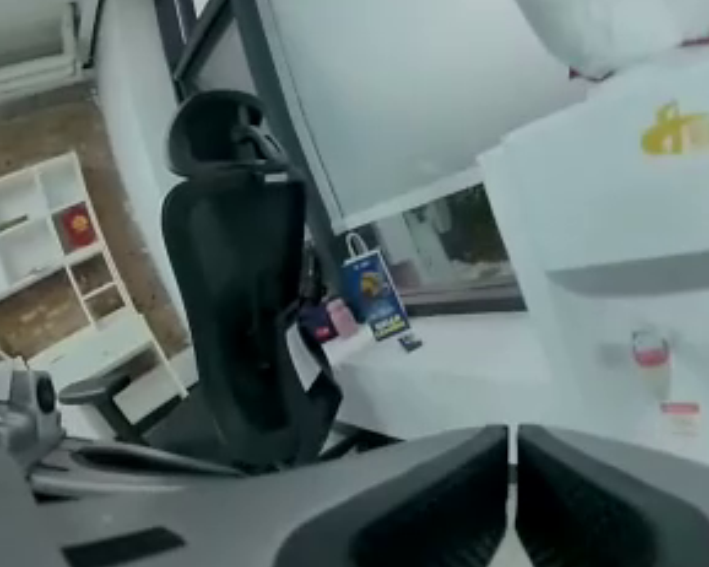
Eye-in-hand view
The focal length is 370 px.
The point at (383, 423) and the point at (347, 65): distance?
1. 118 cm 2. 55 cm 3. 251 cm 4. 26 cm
1
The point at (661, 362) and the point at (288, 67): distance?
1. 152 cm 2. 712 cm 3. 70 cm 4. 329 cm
1
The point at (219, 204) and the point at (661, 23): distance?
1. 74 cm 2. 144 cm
1
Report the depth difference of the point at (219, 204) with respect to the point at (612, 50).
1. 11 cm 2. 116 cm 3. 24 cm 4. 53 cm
4
